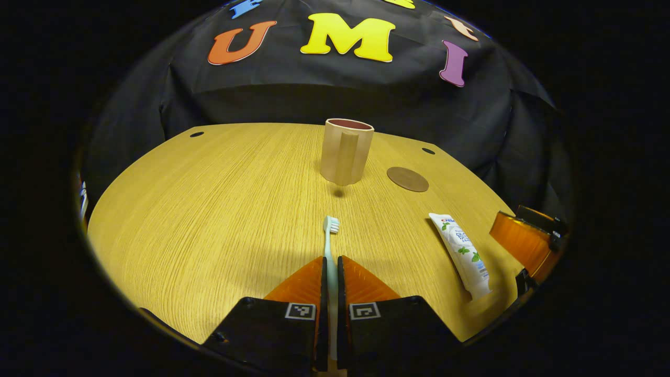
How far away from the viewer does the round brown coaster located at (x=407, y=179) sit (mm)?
approximately 303 millimeters
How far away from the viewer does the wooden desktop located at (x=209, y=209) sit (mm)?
approximately 172 millimeters
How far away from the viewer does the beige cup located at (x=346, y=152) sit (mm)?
approximately 185 millimeters
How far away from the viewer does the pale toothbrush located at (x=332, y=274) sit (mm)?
approximately 124 millimeters
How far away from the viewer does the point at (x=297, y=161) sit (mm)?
approximately 306 millimeters
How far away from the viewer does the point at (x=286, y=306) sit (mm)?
approximately 65 millimeters
